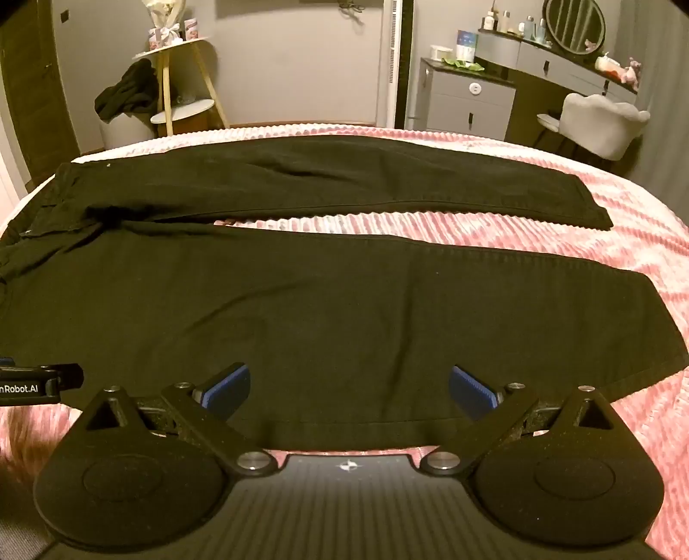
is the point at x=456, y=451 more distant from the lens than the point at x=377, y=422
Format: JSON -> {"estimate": false}
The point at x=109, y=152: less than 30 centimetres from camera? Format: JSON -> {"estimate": false}
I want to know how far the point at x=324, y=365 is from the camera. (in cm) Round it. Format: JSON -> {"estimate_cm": 22}
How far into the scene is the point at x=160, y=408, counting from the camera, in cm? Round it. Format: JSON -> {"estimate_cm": 7}
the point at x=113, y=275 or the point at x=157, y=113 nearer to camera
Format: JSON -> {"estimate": "point at x=113, y=275"}
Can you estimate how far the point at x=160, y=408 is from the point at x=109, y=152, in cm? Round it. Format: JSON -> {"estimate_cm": 72}
